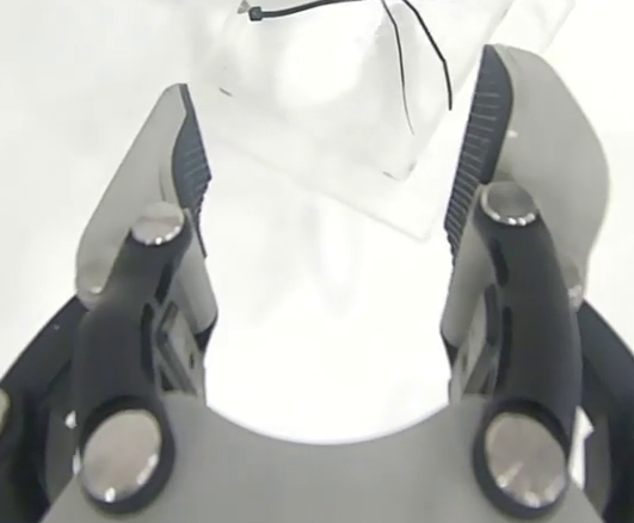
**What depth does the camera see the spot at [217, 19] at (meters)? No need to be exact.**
0.19 meters

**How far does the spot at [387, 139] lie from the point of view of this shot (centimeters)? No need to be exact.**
21 centimeters

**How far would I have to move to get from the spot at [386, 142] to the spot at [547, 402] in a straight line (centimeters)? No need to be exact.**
15 centimeters

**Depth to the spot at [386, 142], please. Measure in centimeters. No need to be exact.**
21 centimeters

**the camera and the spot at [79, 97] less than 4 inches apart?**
no

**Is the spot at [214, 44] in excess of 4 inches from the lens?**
yes

